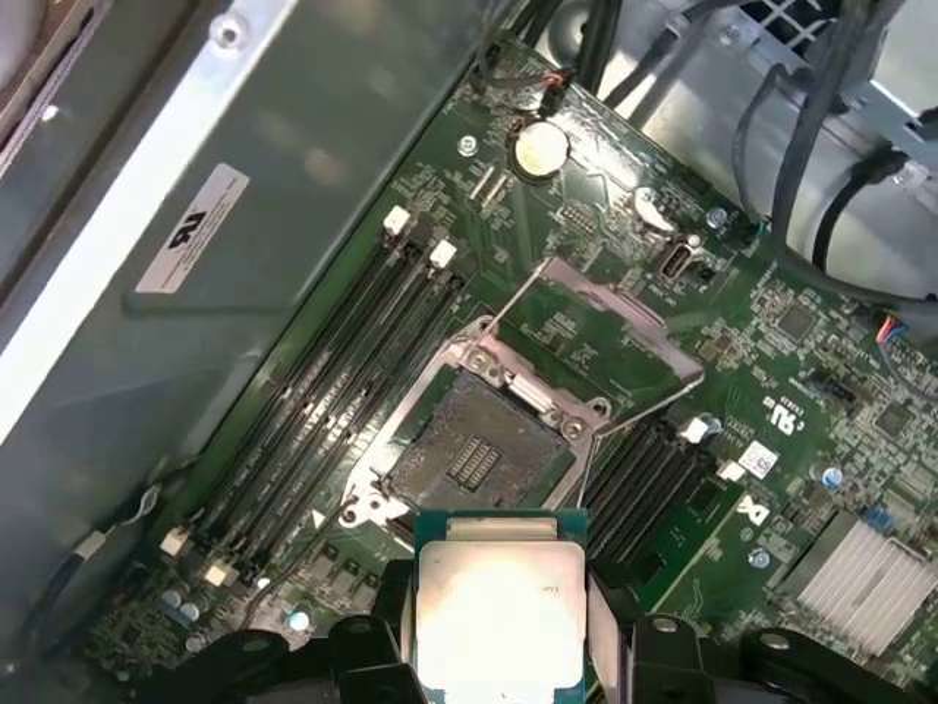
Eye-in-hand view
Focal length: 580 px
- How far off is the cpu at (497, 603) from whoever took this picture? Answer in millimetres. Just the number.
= 150
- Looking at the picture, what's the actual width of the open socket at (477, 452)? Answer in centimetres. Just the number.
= 7.9
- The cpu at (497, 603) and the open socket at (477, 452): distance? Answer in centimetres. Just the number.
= 8.8
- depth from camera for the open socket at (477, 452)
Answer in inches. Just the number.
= 9.2
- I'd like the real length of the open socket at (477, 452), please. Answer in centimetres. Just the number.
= 13.0
